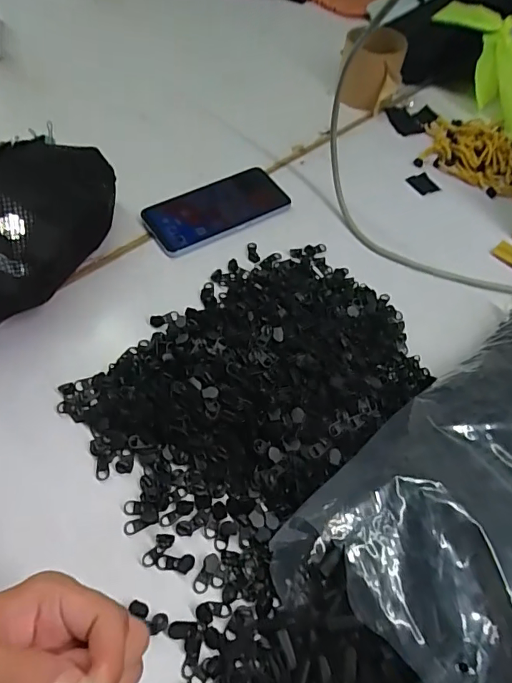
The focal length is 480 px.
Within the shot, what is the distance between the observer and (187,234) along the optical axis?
525 millimetres

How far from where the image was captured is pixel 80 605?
233mm

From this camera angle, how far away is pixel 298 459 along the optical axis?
388 millimetres

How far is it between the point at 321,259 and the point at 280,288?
0.249 feet

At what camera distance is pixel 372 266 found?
527 millimetres

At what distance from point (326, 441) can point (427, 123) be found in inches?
20.41

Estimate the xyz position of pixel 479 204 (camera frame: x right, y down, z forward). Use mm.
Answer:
(280, -172, 607)

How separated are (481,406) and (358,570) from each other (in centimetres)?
16.1

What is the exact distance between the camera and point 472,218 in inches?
23.52

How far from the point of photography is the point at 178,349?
1.401ft

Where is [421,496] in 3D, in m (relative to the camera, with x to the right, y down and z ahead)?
(0.105, 0.098, 0.305)

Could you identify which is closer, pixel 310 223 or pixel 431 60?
pixel 310 223

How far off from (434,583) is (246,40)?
81.0 cm

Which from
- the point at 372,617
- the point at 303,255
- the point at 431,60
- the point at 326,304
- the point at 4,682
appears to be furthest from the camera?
the point at 431,60

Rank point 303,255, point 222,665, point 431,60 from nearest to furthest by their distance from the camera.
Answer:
point 222,665 < point 303,255 < point 431,60

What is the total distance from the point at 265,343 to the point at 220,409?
7.2cm

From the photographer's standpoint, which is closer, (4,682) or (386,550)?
(4,682)

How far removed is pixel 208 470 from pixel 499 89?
2.255 ft

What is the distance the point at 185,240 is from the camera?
52.3 centimetres

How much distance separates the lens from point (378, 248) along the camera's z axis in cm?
55.4

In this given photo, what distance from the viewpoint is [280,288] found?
47.7 centimetres

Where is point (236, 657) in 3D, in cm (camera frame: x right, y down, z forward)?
(-1.3, 21.1, 32.2)

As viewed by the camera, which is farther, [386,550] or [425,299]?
[425,299]
